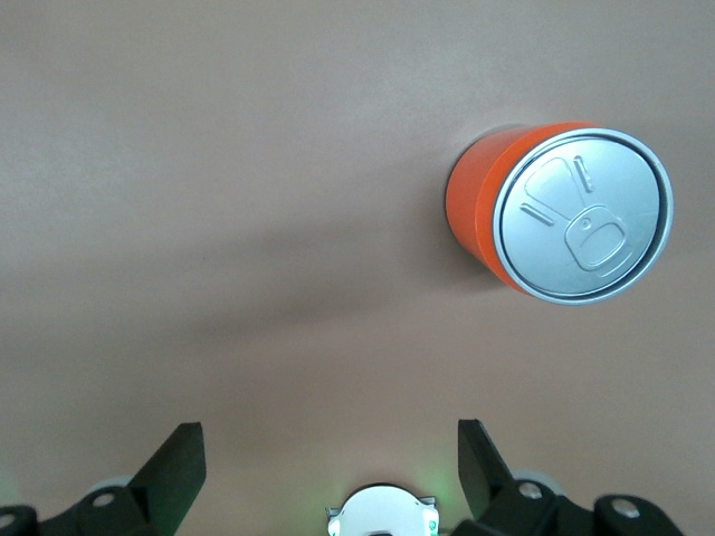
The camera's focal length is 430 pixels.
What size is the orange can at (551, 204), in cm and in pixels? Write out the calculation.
Physical size: about 24.0 cm
Endpoints: (453, 171), (663, 243)
Apparent size = sqrt((663 - 453)^2 + (243 - 171)^2) = 222 px
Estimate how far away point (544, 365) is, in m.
0.660
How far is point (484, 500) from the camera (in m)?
0.121
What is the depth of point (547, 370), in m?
0.662
